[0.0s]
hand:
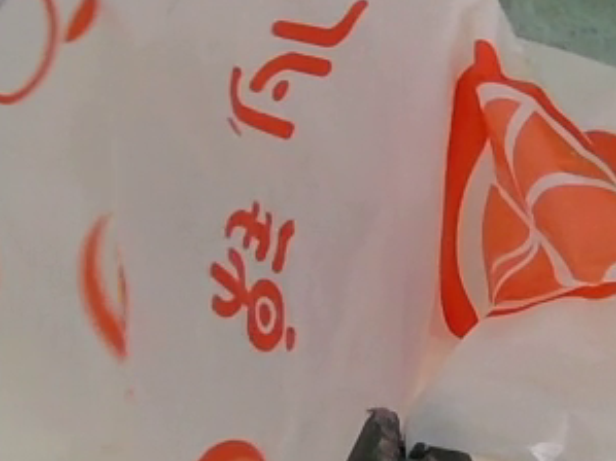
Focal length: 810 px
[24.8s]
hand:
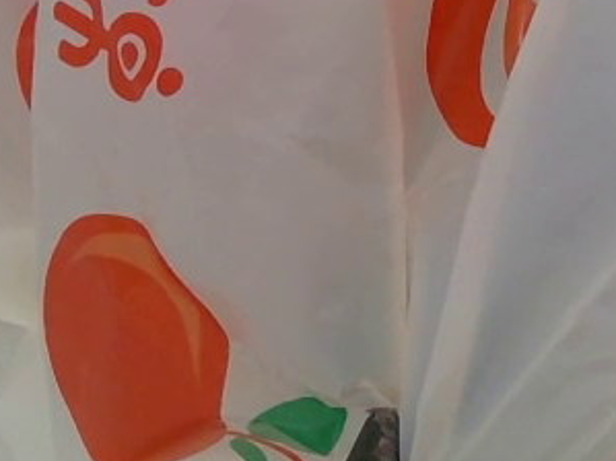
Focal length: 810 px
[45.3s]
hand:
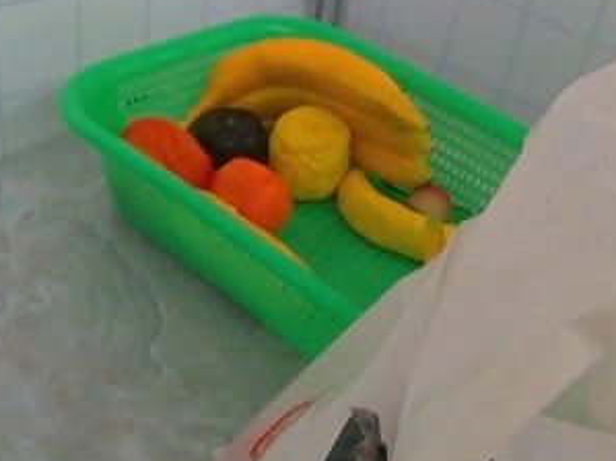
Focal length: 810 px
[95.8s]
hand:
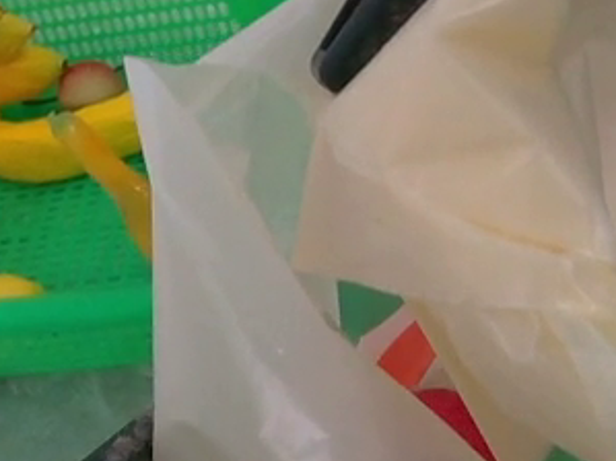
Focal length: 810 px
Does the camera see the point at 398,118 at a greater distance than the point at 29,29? nope
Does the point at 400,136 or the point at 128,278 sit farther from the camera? point at 128,278
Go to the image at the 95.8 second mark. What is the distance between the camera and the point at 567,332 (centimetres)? 8
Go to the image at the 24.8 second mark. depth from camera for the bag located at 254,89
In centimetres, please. 14
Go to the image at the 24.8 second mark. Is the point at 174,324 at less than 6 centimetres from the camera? nope
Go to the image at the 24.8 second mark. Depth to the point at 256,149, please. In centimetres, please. 14
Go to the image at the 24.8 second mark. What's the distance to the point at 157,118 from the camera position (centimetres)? 14
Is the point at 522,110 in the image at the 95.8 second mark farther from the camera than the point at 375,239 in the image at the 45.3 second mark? nope
